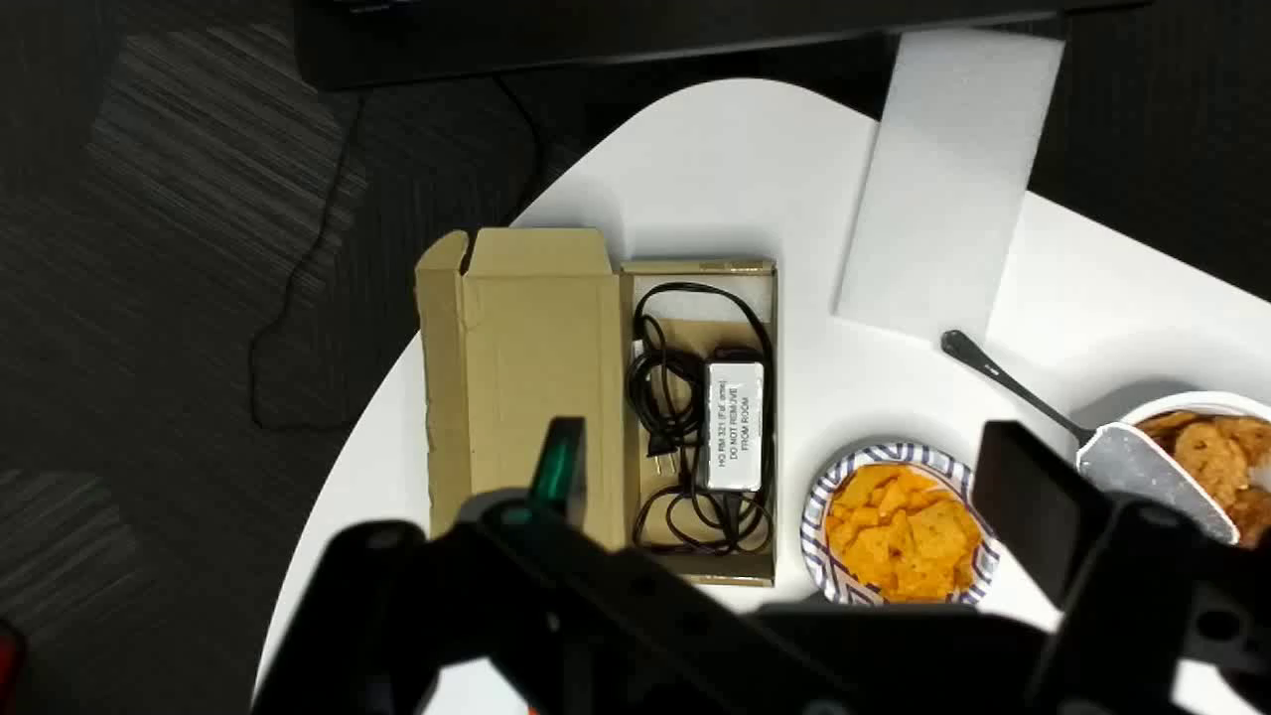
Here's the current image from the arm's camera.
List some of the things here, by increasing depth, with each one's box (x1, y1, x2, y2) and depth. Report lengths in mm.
brown round cracker: [1174, 422, 1249, 509]; 525 mm
metal spatula: [941, 330, 1239, 543]; 536 mm
white foam sheet: [836, 30, 1062, 341]; 547 mm
open cardboard box: [416, 228, 777, 586]; 579 mm
orange chip: [954, 550, 975, 590]; 580 mm
orange chip: [909, 501, 969, 567]; 580 mm
white foam sheet: [633, 275, 774, 324]; 581 mm
black power adapter: [626, 282, 775, 555]; 584 mm
orange chip: [897, 468, 935, 493]; 586 mm
orange chip: [878, 480, 908, 518]; 588 mm
orange chip: [843, 527, 896, 588]; 593 mm
orange chip: [828, 523, 856, 559]; 599 mm
patterned bowl: [800, 442, 1000, 605]; 603 mm

